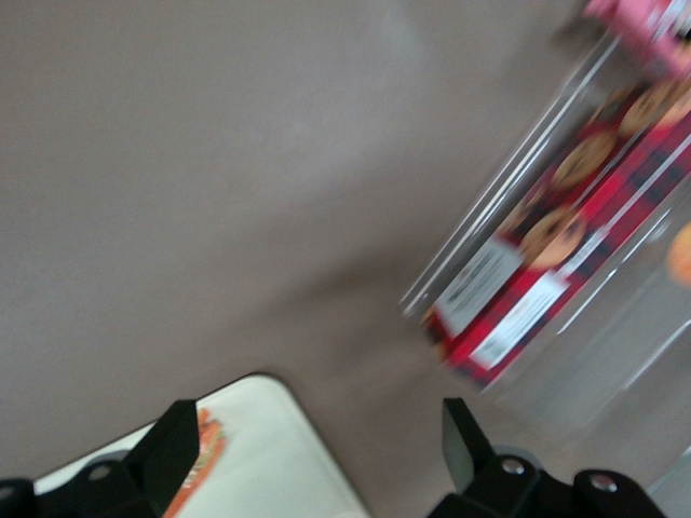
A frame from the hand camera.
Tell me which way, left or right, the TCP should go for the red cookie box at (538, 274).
Right.
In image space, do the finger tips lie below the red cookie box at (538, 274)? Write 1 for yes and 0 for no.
1.
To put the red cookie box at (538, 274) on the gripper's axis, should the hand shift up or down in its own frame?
Up.
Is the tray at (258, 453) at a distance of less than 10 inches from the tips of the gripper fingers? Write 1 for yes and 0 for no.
0
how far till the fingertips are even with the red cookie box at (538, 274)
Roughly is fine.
12 centimeters.
